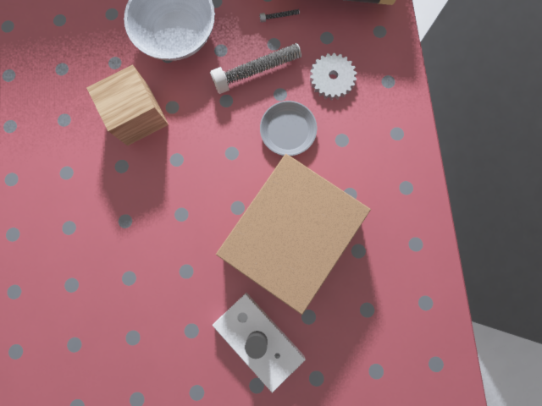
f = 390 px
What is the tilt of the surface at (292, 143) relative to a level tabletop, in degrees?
roughly 1 degree
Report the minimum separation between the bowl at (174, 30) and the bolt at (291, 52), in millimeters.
roughly 24 millimetres
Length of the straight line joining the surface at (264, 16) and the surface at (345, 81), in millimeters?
roughly 114 millimetres
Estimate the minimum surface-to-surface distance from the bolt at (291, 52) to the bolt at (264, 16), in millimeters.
roughly 39 millimetres
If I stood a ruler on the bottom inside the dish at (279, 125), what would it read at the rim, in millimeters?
roughly 7 millimetres
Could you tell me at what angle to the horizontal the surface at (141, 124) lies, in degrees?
roughly 90 degrees
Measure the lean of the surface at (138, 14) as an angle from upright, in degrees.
roughly 30 degrees
